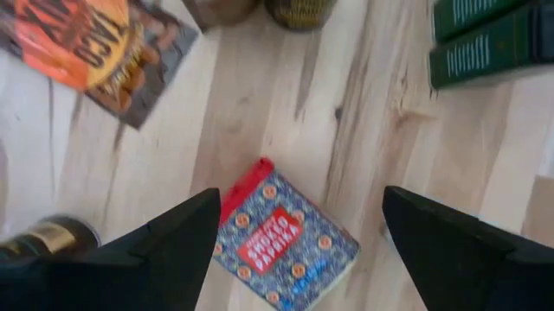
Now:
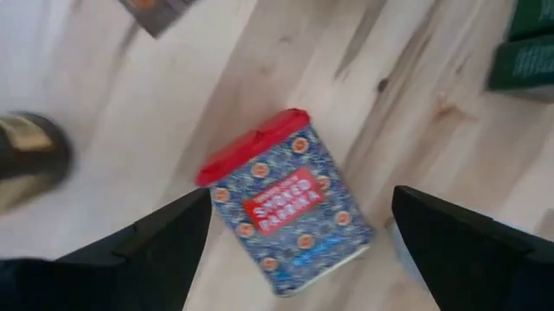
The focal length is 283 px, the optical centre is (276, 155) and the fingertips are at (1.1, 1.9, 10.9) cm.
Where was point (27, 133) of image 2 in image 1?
[54, 236]
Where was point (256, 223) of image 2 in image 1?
[252, 264]
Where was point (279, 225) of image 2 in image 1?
[271, 261]
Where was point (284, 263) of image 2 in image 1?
[285, 294]
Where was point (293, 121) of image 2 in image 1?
[259, 172]
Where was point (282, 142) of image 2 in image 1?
[254, 193]
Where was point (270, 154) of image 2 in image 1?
[247, 204]
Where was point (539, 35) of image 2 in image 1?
[460, 36]
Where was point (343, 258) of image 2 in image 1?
[336, 277]
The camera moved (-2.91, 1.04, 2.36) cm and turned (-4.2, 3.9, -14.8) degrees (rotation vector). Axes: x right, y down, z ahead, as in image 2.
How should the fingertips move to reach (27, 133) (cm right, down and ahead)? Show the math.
In image 1: (54, 236)
Lens distortion: small
Without the rotation = (54, 236) rotated by (4.2, -3.9, 14.8) degrees = (12, 154)
Parallax in y = 154 − 133 = 21 px
Pixels from centre = 154 − 155 = -1 px
Depth = (focal length × move down − pixels from centre × move ahead) / parallax = (283 × 1.04 − (-1) × 2.36) / 21 = (294.32 − (-2.36)) / 21 = 296.68 / 21 = 14.1 cm
Right of the camera ≈ -12.6 cm
Down from the camera ≈ -1.1 cm
Offset = (right, down, depth) − fingertips = (-12.6, -1.1, 14.1) − (1.1, 1.9, 10.9) = (-13.7, -3.0, 3.2) cm
Between the fingers? no
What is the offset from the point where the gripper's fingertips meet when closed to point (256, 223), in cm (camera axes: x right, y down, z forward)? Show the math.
In image 1: (252, 264)
Lens distortion: small
Without the rotation = (252, 264) rotated by (4.2, -3.9, 14.8) degrees = (209, 230)
Parallax in x = 209 − 256 = -47 px
Pixels from centre = 209 − 276 = -67 px
Depth = (focal length × move right − pixels from centre × move ahead) / parallax = (283 × (-2.91) − (-67) × 2.36) / (-47) = (-823.53 − (-158.12)) / (-47) = -665.41 / (-47) = 14.2 cm
Right of the camera = (x − centre x) × depth / focal length = (256 − 276) × 14.2 / 283 = -1.0 cm
Down from the camera = (y − centre y) × depth / focal length = (223 − 155) × 14.2 / 283 = 3.4 cm
Offset = (right, down, depth) − fingertips = (-1.0, 3.4, 14.2) − (1.1, 1.9, 10.9) = (-2.1, 1.5, 3.3) cm
Between the fingers? no
